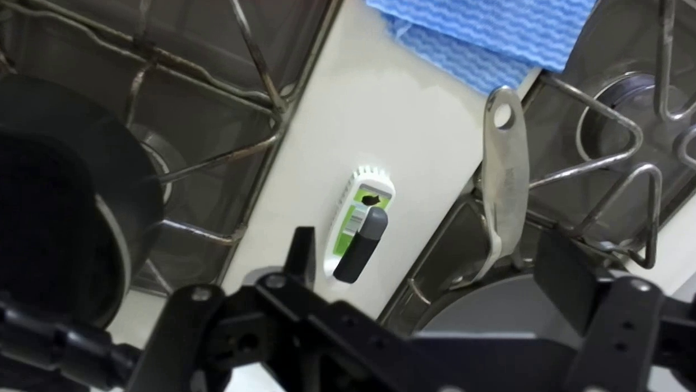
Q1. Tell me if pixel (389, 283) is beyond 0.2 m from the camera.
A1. Yep

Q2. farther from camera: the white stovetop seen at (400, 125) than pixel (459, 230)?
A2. Nope

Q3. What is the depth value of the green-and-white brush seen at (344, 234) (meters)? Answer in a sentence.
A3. In camera coordinates, the green-and-white brush seen at (344, 234) has a depth of 0.347 m.

